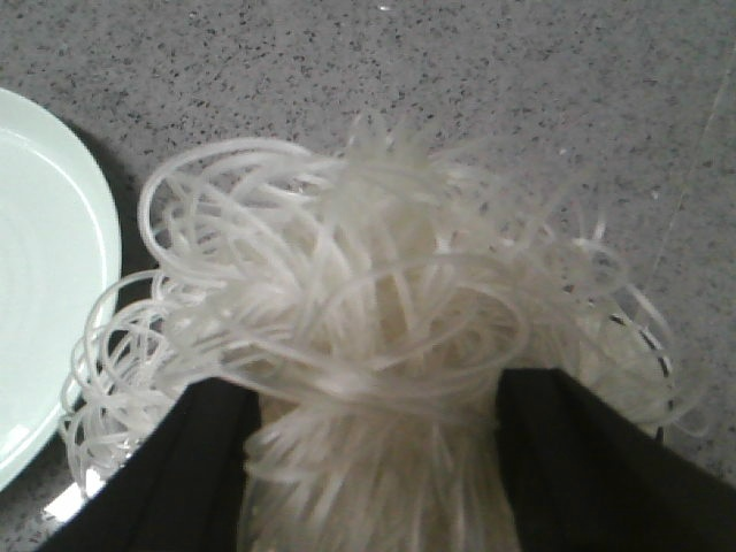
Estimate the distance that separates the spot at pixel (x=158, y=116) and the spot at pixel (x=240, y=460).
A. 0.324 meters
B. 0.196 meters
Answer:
B
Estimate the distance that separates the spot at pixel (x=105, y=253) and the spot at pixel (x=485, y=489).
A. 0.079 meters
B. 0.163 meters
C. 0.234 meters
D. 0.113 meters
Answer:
B
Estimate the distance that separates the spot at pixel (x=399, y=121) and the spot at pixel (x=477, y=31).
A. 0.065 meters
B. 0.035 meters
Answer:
A
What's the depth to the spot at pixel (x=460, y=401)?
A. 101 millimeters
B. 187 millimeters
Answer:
A
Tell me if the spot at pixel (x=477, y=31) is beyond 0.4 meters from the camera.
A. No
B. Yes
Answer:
A
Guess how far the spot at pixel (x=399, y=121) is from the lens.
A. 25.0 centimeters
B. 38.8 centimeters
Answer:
A
